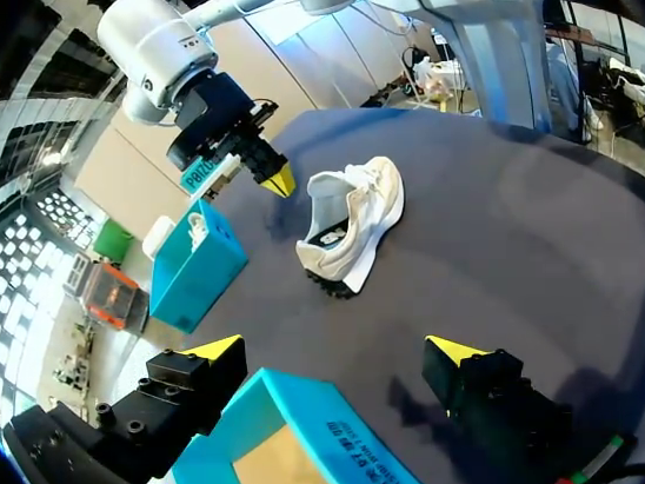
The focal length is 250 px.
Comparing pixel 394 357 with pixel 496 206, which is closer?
pixel 394 357

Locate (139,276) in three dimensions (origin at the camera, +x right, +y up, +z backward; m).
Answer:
(-3.547, -0.634, -3.828)

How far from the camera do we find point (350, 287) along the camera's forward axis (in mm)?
395

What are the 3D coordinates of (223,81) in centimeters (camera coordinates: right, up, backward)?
(-11.6, 18.2, -22.5)

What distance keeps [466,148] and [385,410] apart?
1.666ft

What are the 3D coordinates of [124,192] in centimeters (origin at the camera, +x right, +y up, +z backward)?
(-211.8, 53.1, -198.9)

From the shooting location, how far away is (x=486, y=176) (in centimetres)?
37.7

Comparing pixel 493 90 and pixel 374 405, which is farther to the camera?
pixel 493 90

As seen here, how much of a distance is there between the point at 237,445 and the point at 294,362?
18.9 cm

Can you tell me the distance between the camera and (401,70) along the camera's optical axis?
94.36 inches

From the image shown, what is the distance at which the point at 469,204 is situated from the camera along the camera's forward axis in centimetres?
37.1

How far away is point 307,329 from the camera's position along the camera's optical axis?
0.420 m

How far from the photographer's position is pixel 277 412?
291mm

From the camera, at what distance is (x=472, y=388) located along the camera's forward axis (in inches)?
2.41

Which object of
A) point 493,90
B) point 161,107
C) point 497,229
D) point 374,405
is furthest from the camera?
point 493,90

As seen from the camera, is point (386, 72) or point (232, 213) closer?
point (232, 213)

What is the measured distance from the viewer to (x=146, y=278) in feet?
11.711

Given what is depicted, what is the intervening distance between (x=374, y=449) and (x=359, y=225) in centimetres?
31.8

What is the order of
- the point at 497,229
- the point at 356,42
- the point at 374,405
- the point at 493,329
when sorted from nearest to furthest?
1. the point at 493,329
2. the point at 374,405
3. the point at 497,229
4. the point at 356,42

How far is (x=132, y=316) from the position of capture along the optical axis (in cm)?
290.8

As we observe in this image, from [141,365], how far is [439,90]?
4853 mm

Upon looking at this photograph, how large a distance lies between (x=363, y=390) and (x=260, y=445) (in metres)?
0.221

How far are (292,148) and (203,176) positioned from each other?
1.190 metres
